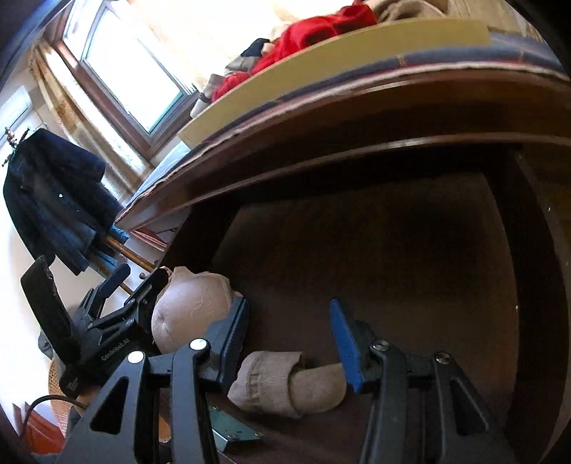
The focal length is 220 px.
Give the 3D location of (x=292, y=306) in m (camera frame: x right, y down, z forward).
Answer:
(0.004, 0.061, 0.215)

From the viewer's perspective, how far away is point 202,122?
0.584 feet

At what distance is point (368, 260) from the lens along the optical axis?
0.663 ft

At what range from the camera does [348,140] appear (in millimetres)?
139

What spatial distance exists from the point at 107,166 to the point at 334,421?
1.686 meters

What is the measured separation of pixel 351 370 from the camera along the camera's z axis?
7.3cm

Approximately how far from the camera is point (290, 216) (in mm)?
302

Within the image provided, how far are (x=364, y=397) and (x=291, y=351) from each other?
0.080 metres

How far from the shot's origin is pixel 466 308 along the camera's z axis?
0.415 feet

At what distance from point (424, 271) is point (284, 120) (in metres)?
0.166

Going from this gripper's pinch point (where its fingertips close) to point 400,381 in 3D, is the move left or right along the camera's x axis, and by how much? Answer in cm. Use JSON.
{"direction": "right", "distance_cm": 3.6}

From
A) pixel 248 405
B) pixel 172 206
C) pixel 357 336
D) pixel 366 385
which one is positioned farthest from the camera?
pixel 172 206

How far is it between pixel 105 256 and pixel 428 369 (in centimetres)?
160.1

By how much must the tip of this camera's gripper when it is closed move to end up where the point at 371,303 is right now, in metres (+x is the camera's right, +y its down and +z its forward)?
(0.071, 0.013, 0.047)

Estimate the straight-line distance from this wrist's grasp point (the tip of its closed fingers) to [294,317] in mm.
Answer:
84

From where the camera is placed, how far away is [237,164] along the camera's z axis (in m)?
0.189

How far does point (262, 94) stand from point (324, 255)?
0.554 ft

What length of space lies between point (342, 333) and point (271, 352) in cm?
10.9

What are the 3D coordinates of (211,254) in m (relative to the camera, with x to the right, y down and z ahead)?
(-0.125, 0.014, 0.342)

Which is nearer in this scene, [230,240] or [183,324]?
[183,324]

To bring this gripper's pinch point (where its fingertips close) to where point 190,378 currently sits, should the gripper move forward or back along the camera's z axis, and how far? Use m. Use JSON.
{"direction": "back", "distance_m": 0.072}

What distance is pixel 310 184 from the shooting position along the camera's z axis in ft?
1.036

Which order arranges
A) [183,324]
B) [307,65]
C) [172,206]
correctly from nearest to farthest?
[307,65], [183,324], [172,206]

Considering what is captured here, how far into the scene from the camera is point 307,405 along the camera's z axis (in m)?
0.130

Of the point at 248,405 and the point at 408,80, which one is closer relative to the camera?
the point at 408,80

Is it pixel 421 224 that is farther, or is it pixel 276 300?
pixel 276 300

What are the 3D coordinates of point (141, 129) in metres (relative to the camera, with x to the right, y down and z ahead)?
(-0.966, -0.773, 1.052)
